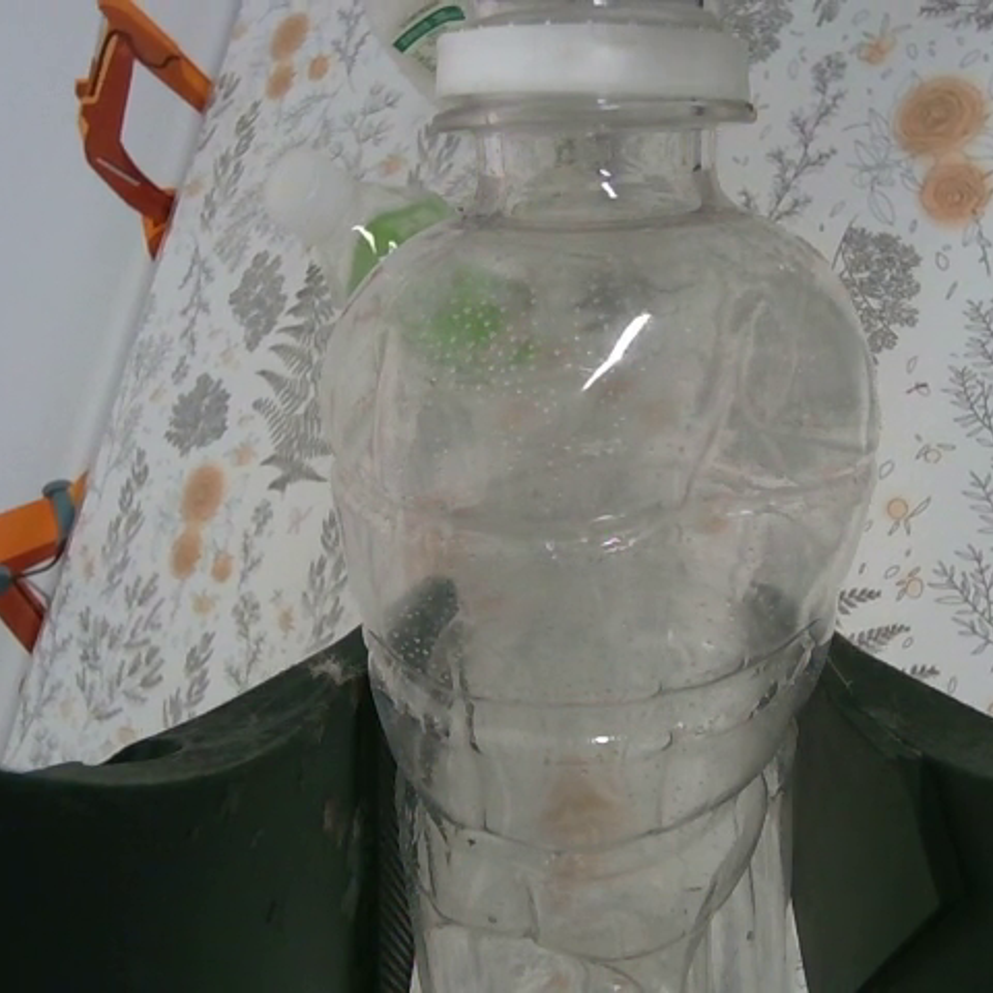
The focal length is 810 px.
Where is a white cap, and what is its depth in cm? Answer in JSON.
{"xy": [307, 191], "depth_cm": 31.4}
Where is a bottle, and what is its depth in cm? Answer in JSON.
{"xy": [600, 418], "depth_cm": 6.9}
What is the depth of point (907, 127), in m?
0.378
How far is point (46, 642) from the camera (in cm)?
57.8
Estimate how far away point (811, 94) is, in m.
0.405
